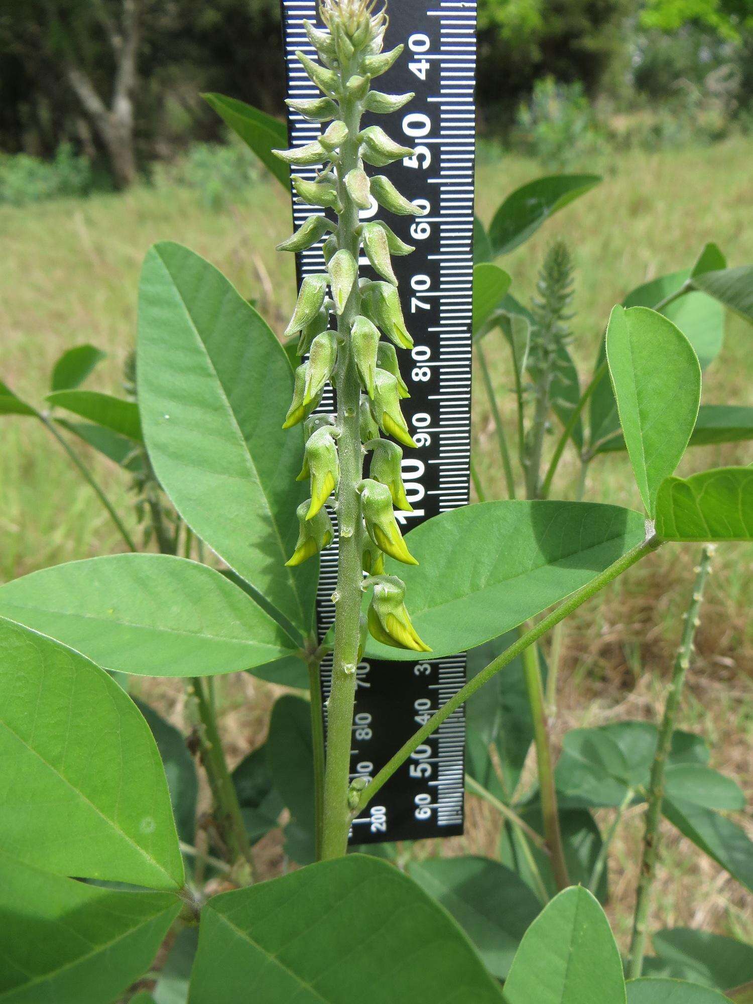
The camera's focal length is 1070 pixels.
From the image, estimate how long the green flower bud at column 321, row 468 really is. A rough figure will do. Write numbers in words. Thirteen millimetres
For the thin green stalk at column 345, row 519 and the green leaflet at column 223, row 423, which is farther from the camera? The green leaflet
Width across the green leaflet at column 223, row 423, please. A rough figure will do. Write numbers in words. Twenty-seven millimetres
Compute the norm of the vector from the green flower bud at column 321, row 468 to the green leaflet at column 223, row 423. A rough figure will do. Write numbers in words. Fifty-one millimetres
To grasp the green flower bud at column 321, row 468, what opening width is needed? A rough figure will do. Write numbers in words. Five millimetres
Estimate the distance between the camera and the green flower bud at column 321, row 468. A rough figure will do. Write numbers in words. One hundred fifty-two millimetres
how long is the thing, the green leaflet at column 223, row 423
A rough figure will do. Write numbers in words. Seventy-six millimetres
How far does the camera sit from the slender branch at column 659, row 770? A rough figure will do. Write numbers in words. Two hundred twenty-one millimetres
